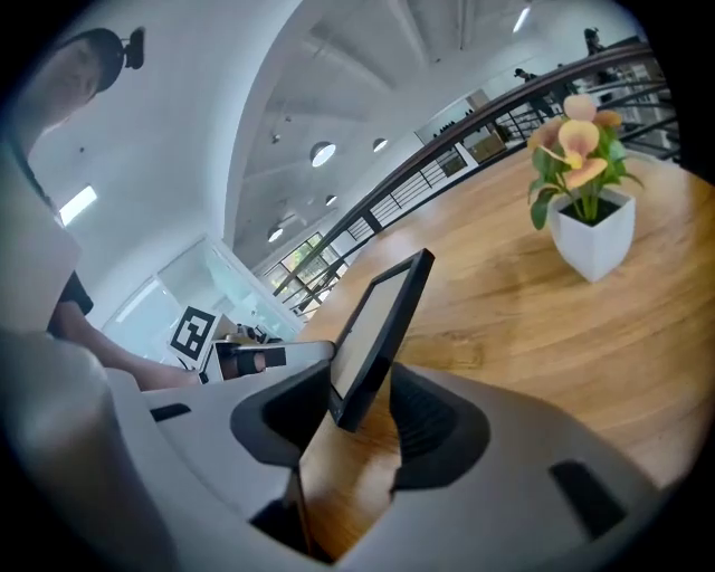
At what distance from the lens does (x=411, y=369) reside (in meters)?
0.079

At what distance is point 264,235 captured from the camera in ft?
14.867

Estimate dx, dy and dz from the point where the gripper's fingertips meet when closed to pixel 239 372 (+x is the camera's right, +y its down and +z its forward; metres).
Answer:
(-0.117, 0.041, 0.034)

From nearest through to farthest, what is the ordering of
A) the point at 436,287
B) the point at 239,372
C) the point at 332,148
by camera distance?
the point at 239,372
the point at 436,287
the point at 332,148

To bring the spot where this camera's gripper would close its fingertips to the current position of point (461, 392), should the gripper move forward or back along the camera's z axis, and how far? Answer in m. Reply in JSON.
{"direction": "back", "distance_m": 0.053}

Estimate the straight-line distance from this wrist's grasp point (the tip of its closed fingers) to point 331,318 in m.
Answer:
0.374

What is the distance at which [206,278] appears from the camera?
239.1 cm

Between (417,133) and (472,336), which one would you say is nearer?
(472,336)

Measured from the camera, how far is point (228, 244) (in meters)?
2.326

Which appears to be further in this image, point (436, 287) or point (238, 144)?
point (238, 144)

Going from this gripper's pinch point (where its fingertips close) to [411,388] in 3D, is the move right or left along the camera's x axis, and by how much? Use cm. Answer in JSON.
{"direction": "right", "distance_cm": 3.1}

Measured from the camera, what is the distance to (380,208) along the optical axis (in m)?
5.992

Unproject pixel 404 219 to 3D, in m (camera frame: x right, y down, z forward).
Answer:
(0.222, -0.307, 0.782)

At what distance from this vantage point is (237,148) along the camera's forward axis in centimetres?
104.4

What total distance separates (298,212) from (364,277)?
562.6cm

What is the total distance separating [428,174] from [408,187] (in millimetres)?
795

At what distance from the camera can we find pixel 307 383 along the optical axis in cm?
7.2

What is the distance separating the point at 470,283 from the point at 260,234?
541.9cm

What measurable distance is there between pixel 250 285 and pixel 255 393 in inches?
104.61

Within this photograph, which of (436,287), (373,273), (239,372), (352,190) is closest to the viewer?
(239,372)

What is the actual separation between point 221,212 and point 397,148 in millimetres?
5458

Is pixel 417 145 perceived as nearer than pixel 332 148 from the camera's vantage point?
No

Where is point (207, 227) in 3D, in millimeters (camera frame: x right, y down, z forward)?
(-2319, -836, 1982)

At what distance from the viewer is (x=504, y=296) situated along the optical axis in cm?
15.4

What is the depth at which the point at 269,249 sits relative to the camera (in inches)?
183.25

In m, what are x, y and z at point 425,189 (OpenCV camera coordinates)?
(2.218, -3.151, 5.092)

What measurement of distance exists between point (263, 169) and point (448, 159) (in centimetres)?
520.4
